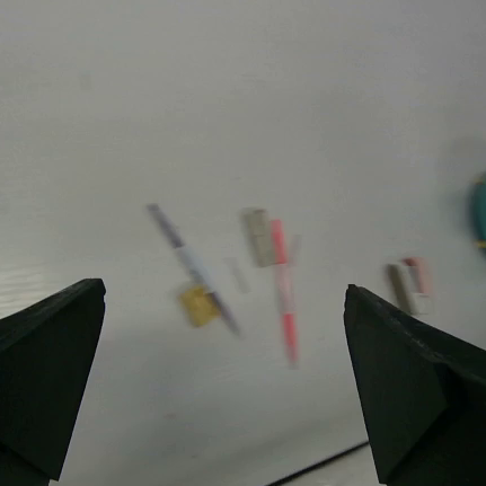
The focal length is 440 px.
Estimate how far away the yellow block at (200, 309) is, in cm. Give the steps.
Real size ≈ 3.2 cm
Opposite edges: (189, 290), (208, 322)
Apparent size = √((208 − 189)² + (322 − 290)²) = 37 px
Distance from the camera = focal length × real size / apparent size = 440 × 3.2 / 37 = 38.1 cm
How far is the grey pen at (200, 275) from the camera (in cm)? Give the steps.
Real size ≈ 13.6 cm
Opposite edges: (149, 204), (239, 329)
Apparent size = √((239 − 149)² + (329 − 204)²) = 154 px
Distance from the camera = focal length × real size / apparent size = 440 × 13.6 / 154 = 38.9 cm
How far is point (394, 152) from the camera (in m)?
0.51
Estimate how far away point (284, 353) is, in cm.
41.2
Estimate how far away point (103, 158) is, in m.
0.37
